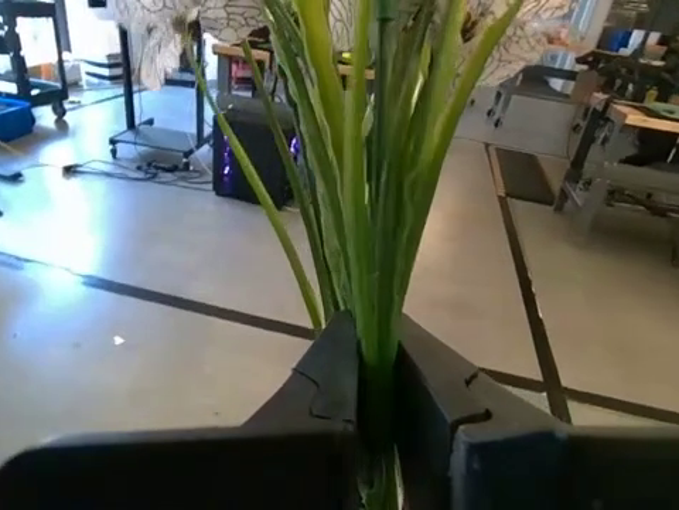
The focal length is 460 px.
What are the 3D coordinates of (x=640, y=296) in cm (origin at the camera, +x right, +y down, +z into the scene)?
(167.4, 23.2, 253.2)

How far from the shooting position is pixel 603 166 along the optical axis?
2.767 metres

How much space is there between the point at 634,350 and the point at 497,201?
1676mm

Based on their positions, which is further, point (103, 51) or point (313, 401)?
point (103, 51)

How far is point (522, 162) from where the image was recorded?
453.4 cm

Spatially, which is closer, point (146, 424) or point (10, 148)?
point (146, 424)

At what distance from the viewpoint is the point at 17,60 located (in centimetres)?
321.2

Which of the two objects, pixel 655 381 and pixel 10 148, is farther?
pixel 10 148

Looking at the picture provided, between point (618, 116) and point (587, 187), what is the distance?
554 millimetres

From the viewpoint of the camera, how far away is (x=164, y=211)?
102.44 inches

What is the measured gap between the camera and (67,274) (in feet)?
6.518

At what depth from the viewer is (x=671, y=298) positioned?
256.6 cm

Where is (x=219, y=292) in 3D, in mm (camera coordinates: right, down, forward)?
(-526, 164, 2022)

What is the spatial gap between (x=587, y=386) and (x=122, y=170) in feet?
9.521

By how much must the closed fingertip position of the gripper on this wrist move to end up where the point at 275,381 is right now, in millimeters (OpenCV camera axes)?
(-236, 424, 1497)

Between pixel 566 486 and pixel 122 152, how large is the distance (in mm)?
3633

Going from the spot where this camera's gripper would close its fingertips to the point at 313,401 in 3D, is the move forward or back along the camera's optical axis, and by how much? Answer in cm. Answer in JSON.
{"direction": "back", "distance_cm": 4.4}

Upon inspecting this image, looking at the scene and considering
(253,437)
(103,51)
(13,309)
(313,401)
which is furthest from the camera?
(103,51)

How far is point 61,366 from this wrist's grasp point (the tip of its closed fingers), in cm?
175.3

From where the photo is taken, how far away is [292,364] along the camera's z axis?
66.45 inches

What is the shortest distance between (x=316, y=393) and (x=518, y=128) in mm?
5664

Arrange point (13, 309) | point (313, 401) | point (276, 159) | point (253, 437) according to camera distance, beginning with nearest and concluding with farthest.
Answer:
1. point (253, 437)
2. point (313, 401)
3. point (13, 309)
4. point (276, 159)

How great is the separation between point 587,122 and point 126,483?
3.602 m

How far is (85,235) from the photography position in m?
2.265

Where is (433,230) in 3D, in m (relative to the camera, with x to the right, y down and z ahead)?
(0.598, -0.158, 2.916)

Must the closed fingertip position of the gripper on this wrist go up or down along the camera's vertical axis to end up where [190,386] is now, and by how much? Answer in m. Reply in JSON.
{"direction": "down", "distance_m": 0.420}

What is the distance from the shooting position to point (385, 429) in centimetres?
9.3
